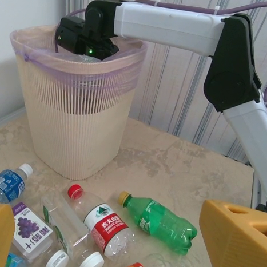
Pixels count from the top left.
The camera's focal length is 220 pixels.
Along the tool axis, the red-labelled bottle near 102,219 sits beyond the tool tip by 0.215 m.
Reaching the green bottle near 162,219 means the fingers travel 0.111 m right, 0.267 m down and 0.236 m forward.
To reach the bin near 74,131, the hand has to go left.
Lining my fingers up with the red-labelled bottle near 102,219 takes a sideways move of 0.003 m left.
